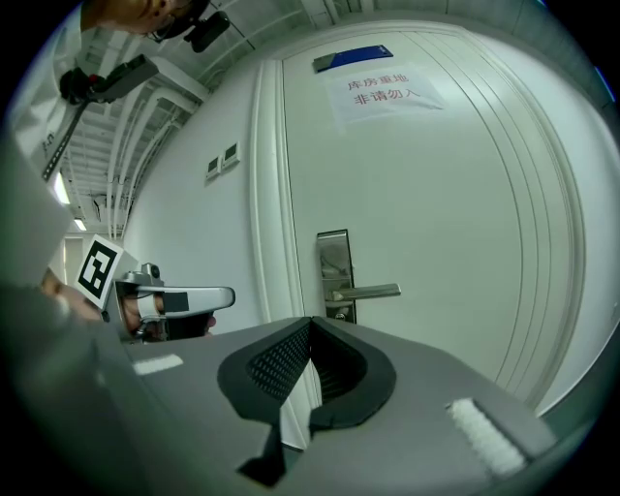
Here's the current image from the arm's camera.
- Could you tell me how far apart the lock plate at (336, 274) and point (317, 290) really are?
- about 6.4 cm
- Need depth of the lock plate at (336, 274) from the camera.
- about 30.6 cm
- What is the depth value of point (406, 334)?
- about 25.6 cm
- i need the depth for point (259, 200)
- about 36.7 cm
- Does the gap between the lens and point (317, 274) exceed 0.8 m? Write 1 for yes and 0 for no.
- 0
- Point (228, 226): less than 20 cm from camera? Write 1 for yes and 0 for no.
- 0
